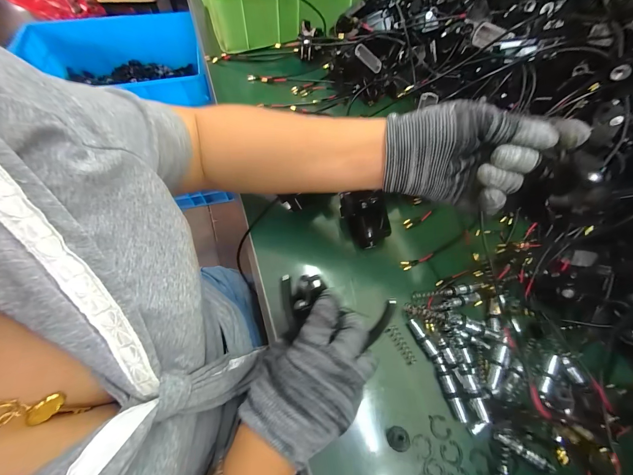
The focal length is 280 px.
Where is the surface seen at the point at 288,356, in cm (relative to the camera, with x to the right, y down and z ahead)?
(-2.2, 9.6, 22.1)

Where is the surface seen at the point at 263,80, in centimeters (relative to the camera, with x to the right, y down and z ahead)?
(-9.7, -28.6, 50.3)

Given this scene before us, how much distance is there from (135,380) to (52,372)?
0.140 ft

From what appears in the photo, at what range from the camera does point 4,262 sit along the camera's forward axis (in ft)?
0.44

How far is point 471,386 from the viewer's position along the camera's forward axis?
0.870ft

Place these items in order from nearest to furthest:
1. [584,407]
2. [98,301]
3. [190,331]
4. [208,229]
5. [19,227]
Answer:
[19,227], [98,301], [190,331], [584,407], [208,229]

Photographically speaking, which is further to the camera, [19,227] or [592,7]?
[592,7]

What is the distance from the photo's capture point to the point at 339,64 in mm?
470

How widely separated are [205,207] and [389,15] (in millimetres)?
975

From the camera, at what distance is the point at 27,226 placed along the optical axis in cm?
14.4

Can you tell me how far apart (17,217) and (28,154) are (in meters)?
0.04

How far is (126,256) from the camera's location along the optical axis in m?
0.18

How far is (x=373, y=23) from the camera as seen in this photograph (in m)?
0.48

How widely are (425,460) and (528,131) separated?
0.29 metres

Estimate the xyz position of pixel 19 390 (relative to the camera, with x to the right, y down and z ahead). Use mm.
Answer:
(-158, 82, 147)

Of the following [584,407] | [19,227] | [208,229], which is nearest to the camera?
[19,227]

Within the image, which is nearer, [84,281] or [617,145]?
[84,281]

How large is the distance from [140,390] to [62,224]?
10.9 centimetres

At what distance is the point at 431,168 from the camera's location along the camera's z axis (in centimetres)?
22.7

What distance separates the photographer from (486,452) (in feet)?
0.84

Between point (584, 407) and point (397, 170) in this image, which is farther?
point (584, 407)

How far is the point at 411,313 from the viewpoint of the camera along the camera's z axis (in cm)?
30.7

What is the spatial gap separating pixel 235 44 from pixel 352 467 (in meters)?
0.69
